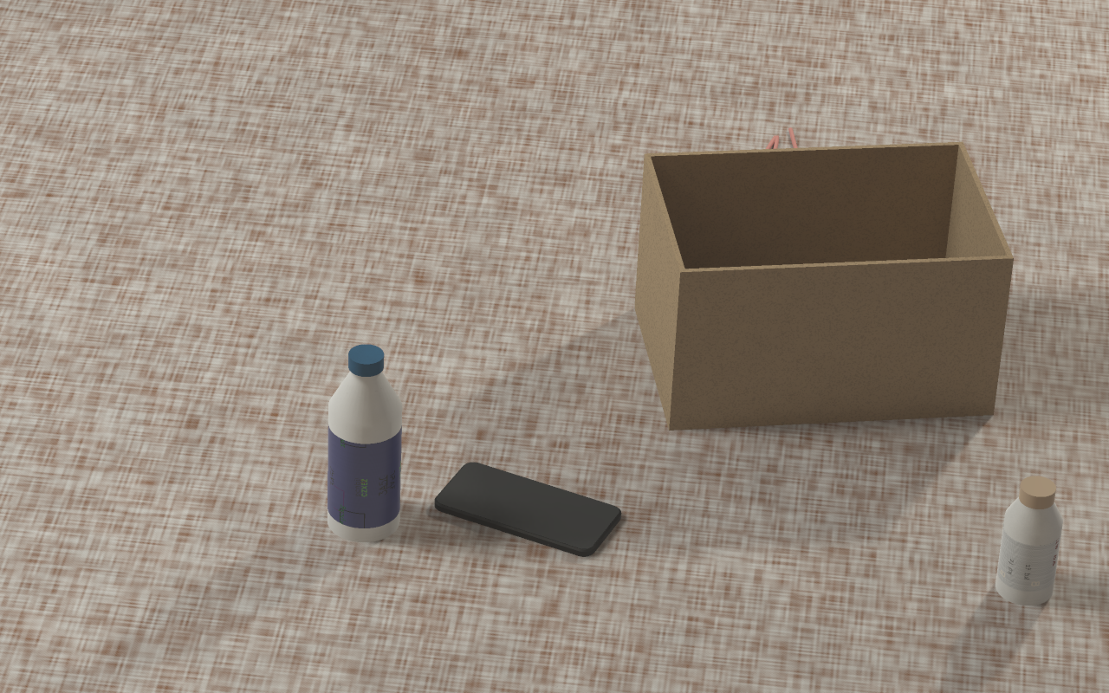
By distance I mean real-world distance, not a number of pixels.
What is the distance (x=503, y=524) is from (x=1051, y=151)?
867mm

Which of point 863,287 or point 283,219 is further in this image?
point 283,219

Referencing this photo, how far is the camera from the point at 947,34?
407.5 cm

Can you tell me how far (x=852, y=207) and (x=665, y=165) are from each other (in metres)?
0.19

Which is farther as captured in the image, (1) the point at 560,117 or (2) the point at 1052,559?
(1) the point at 560,117

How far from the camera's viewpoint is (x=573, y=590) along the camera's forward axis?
127.98 inches

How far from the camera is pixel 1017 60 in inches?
158.87

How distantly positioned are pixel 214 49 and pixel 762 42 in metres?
0.58

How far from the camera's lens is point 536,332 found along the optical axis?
3.57 metres

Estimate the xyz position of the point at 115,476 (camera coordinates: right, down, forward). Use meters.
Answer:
(-0.384, 0.114, 3.358)

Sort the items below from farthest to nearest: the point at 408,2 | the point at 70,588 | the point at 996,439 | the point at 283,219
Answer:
the point at 408,2 → the point at 283,219 → the point at 996,439 → the point at 70,588

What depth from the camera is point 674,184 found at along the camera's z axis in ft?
11.60

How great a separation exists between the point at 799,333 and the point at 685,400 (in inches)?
4.69

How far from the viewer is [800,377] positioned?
343.7 cm

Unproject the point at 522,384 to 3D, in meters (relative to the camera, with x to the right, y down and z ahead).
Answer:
(-0.029, 0.034, 3.502)

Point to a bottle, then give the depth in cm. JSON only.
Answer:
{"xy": [1030, 544], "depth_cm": 322.3}

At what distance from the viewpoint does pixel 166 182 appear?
3.77 m

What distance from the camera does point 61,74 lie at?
393.0 cm
